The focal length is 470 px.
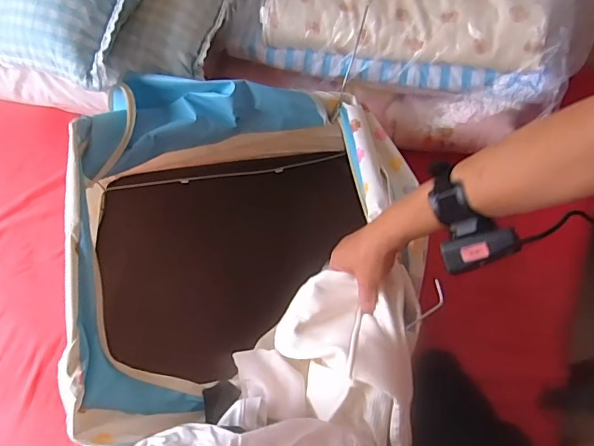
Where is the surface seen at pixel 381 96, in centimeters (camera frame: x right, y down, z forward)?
(14.9, -22.7, 82.6)

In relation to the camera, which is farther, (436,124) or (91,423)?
(436,124)

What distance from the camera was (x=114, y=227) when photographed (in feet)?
2.901

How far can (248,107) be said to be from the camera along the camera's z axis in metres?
0.698

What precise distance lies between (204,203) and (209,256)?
10.8cm

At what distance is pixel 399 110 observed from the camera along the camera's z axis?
0.820 meters

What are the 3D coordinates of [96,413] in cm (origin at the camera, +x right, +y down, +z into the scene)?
(-21.6, 20.4, 52.5)

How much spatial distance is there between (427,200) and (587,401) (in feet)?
0.971

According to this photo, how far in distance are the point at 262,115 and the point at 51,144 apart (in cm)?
49.7

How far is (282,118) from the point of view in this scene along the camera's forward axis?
0.721 meters

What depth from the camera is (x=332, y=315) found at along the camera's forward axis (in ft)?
1.910

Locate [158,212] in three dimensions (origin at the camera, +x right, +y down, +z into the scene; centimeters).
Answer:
(-26.4, -2.3, 90.0)

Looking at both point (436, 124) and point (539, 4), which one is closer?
point (539, 4)

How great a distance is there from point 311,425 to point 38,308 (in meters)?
0.559

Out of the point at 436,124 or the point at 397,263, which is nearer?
the point at 397,263

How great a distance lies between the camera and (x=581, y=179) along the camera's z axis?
38.0 cm

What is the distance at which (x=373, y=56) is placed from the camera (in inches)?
29.31

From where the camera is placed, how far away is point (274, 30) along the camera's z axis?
75.3 cm

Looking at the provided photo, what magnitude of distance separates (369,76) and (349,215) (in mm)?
286

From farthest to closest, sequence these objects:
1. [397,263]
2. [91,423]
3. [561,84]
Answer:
[561,84]
[397,263]
[91,423]

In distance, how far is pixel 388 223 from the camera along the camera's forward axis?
494mm

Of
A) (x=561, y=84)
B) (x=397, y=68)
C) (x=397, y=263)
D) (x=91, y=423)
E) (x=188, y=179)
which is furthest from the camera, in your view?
(x=188, y=179)

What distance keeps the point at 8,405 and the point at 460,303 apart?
28.69 inches
